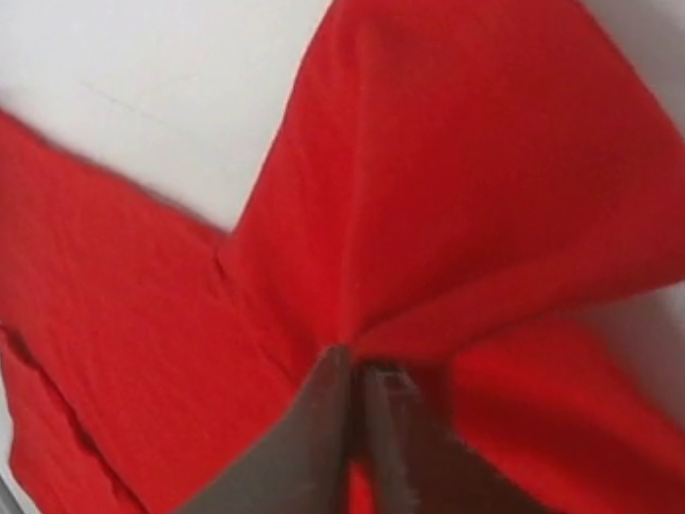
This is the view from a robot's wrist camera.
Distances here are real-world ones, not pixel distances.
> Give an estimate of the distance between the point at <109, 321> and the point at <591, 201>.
30.0 cm
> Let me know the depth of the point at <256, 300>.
26.4 cm
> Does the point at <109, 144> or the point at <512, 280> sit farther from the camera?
The point at <109, 144>
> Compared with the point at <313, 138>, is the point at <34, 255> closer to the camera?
No
